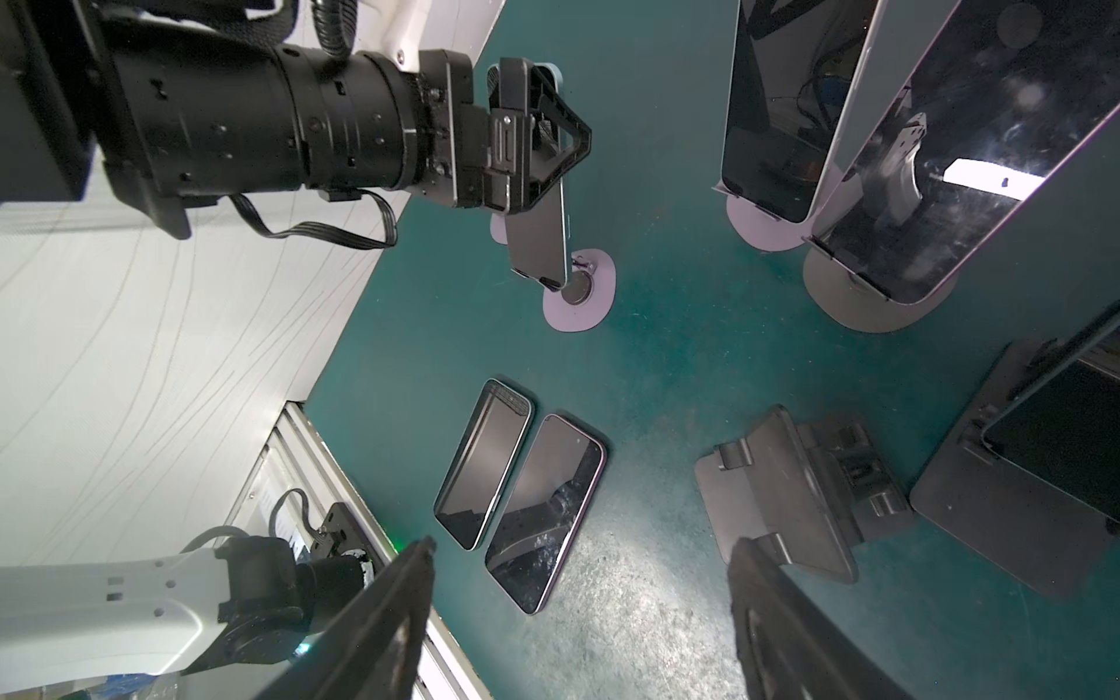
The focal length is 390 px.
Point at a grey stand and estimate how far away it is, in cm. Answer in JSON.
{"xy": [799, 489], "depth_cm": 17.3}
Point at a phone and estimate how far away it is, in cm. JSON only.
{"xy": [566, 460], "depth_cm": 35.1}
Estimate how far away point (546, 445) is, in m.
0.36
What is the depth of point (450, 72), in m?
0.18
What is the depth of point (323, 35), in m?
0.16
